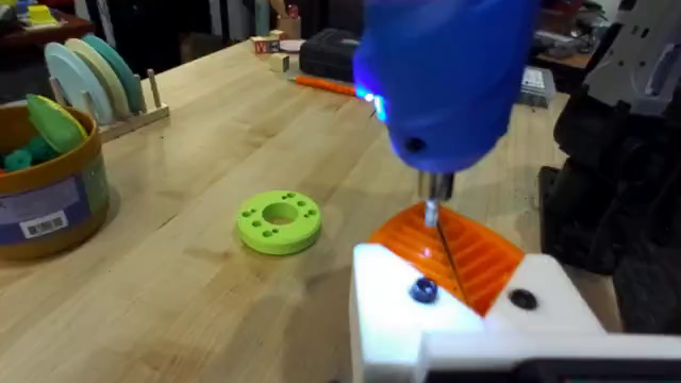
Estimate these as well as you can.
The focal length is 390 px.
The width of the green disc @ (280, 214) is 0.085 metres.
